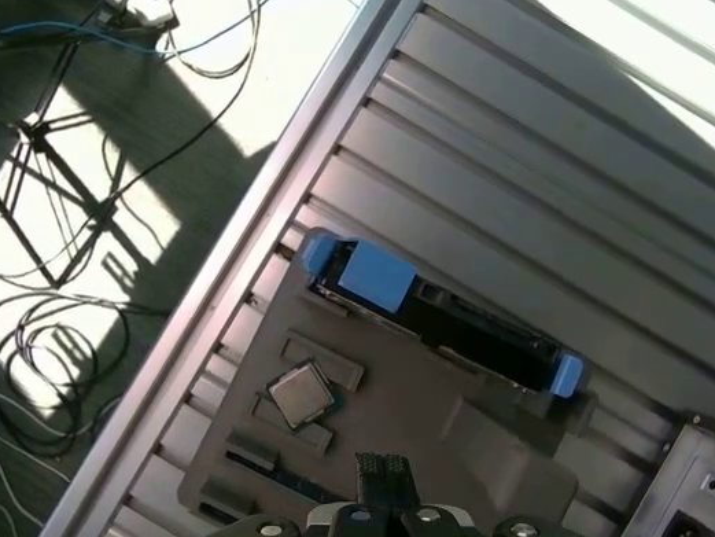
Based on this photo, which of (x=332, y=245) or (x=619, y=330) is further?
(x=619, y=330)

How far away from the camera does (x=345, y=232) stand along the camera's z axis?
377mm

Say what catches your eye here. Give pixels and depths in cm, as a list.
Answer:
- small square chip [301, 396]: 35.1 cm
- grey holder tray [454, 440]: 34.3 cm
- tripod [26, 180]: 118.8 cm
- blue plastic carrier [379, 275]: 21.6 cm
- disk [481, 333]: 22.1 cm

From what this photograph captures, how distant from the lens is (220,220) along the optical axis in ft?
3.971

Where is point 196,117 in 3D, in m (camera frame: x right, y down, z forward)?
(-0.364, -0.342, 1.215)

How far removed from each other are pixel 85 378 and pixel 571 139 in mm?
1151

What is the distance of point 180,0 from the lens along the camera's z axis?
47.89 inches

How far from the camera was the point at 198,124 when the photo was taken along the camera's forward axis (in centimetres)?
121.5

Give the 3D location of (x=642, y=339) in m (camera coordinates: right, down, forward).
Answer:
(0.200, 0.050, 0.384)

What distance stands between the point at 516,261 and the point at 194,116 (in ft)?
3.346

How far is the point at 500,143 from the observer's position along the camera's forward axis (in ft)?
1.264

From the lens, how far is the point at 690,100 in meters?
0.394

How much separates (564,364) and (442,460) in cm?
18.0

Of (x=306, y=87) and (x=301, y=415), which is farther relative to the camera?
(x=306, y=87)

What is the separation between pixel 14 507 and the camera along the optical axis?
117.0 centimetres

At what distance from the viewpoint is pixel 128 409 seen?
364 millimetres

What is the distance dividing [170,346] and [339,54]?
23.4cm

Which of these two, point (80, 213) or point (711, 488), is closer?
point (711, 488)
